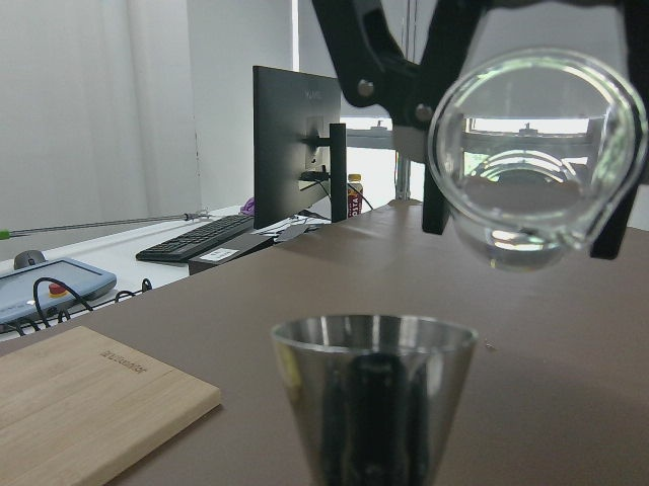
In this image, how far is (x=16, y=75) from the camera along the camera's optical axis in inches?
88.09

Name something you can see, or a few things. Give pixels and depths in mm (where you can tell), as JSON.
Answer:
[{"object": "jigger", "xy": [374, 396], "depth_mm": 98}, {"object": "beaker", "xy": [532, 167]}]

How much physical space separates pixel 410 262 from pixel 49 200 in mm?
2262

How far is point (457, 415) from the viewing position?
438 millimetres

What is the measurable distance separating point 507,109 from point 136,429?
0.392m

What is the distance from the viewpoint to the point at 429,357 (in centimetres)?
9.8

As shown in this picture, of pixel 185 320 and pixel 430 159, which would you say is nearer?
pixel 430 159

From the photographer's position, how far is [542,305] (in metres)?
0.679

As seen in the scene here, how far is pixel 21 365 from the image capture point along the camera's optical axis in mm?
490

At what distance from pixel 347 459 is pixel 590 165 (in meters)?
0.089

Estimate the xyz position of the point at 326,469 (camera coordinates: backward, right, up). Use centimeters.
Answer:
(-10.5, 0.0, -5.0)

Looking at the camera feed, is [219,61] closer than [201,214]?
No

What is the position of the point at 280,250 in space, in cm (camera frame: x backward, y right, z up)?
(-93.1, -8.8, -1.0)

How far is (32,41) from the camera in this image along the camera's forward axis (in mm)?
2267

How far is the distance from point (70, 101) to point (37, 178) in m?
0.440

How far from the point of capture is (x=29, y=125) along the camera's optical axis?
7.612ft

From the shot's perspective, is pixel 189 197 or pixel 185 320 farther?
pixel 189 197

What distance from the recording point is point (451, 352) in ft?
0.334
